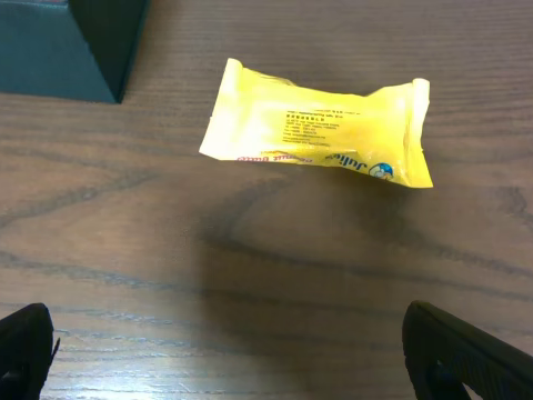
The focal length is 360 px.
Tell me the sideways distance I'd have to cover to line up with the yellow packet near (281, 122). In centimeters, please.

3.3 cm right

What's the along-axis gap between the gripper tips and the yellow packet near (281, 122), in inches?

About 5.1 in

